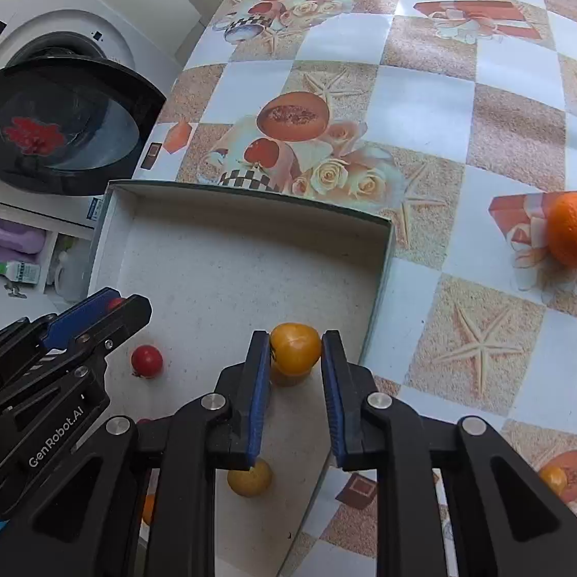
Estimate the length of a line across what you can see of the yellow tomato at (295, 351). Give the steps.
True size ≈ 2.0 cm
Edges: (295, 323), (295, 375)
Apparent size = 375 − 323 = 52 px
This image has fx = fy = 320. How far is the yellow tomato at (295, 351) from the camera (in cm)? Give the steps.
Distance = focal length × true size ÷ apparent size = 320 × 2.0 ÷ 52 = 12.3 cm
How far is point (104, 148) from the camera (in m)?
0.655
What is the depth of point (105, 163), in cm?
64.1
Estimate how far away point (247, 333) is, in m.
0.186
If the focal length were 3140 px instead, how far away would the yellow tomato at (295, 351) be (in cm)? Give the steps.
Distance = focal length × true size ÷ apparent size = 3140 × 2.0 ÷ 52 = 120.8 cm
